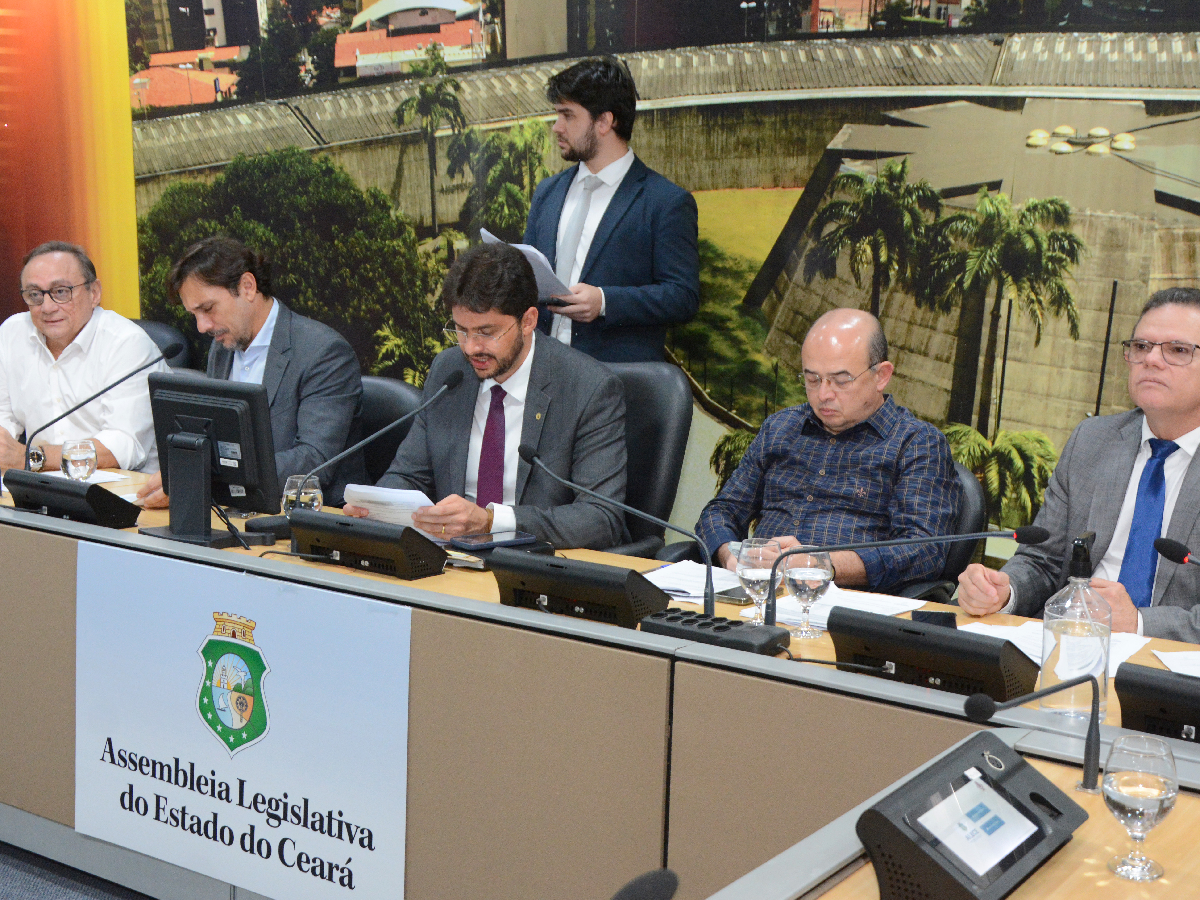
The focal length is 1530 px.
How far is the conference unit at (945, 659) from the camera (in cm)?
210.3
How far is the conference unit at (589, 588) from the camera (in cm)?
242.9
